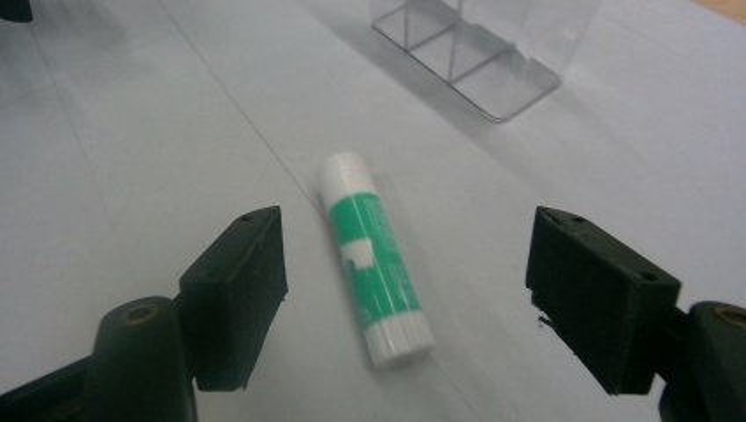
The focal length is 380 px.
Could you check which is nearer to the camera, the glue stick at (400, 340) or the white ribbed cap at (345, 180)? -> The glue stick is in front.
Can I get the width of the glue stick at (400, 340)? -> The glue stick at (400, 340): about 22 millimeters.
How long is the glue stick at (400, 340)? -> I'd put the glue stick at (400, 340) at 94 millimeters.
